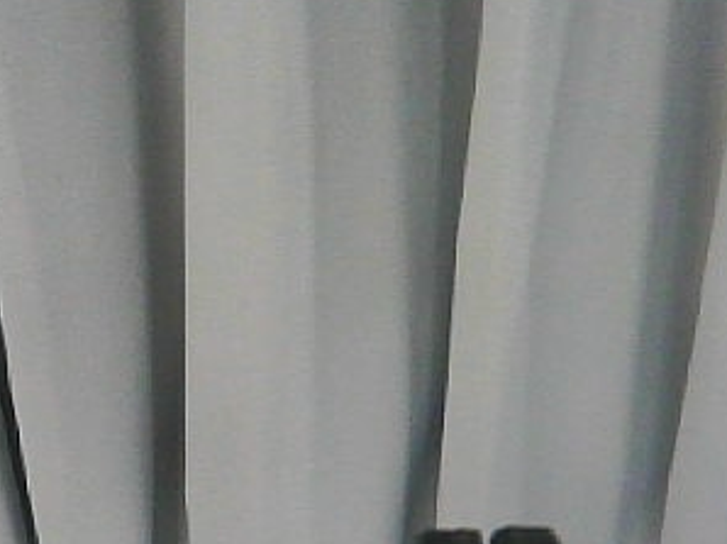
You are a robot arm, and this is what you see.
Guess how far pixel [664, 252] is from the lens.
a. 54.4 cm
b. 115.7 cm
a
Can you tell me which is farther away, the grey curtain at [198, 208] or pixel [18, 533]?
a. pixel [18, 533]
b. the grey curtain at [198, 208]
a
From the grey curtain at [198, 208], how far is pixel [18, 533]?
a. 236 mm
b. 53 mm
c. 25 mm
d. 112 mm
a
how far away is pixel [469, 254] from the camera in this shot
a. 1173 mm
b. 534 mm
b
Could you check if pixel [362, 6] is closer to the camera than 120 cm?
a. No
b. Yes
b
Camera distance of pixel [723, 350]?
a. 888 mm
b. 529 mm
b
